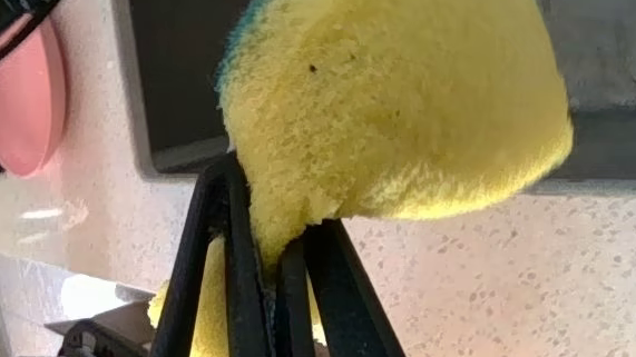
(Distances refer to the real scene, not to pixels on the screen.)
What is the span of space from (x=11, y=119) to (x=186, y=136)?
22.3cm

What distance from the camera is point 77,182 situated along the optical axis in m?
0.68

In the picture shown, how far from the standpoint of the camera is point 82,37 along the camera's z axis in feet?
2.05

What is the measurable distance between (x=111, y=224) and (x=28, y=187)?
189mm

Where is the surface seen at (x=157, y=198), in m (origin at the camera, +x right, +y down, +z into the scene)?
(-0.134, 0.017, 0.580)

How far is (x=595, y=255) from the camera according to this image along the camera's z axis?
0.34m

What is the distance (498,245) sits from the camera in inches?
14.45

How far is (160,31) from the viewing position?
0.61m

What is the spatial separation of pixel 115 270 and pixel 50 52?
0.21 metres

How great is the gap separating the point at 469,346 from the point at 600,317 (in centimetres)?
7.2

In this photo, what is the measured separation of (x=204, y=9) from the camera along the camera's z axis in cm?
64.2

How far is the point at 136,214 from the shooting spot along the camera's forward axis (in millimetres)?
608

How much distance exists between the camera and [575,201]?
1.111 feet

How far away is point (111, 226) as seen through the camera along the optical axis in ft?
2.10

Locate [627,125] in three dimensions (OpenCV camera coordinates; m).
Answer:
(0.184, -0.032, 0.477)

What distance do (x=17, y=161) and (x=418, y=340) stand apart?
0.49 meters

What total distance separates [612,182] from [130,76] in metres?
0.39

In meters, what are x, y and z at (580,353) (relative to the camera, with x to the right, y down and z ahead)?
(0.117, 0.080, 0.348)
